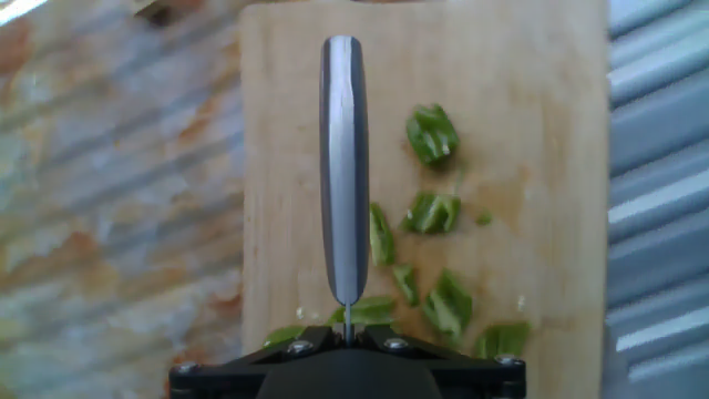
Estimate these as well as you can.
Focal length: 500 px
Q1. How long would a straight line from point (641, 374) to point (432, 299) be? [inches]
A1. ~5.5 in

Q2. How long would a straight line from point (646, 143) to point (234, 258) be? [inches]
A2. ~10.9 in

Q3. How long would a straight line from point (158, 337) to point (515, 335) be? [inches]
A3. ~9.7 in

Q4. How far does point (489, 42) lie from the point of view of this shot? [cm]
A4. ~31.3 cm

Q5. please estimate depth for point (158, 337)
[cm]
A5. ~36.2 cm

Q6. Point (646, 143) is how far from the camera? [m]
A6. ~0.305 m

